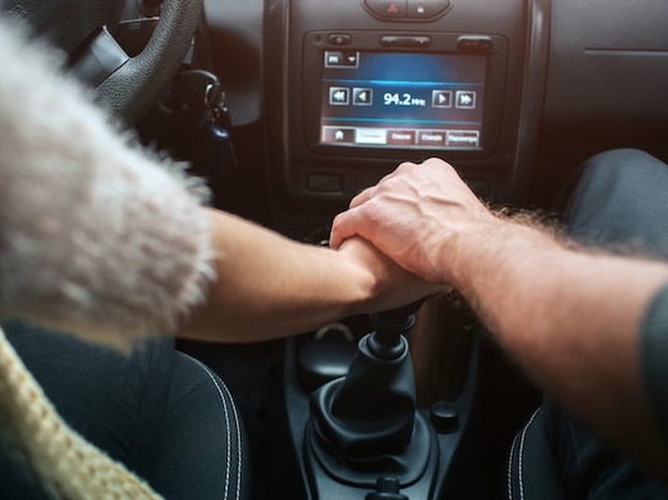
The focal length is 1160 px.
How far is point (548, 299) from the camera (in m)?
0.633
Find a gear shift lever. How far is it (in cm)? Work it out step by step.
Position in the image: (373, 410)
Endpoints: (358, 484), (393, 310)
Apparent size = √((393 − 358)² + (484 − 310)²) = 177 px
Actual size ≈ 14.0 cm
Distance = focal length × actual size / apparent size = 1160 × 14.0 / 177 = 91.8 cm
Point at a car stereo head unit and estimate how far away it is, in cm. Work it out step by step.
Position in the image: (402, 91)
Endpoints: (304, 94), (502, 91)
Apparent size = √((502 − 304)² + (94 − 91)²) = 198 px
Actual size ≈ 18.6 cm
Distance = focal length × actual size / apparent size = 1160 × 18.6 / 198 = 109.0 cm
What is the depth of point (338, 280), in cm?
75.6
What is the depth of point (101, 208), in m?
0.525
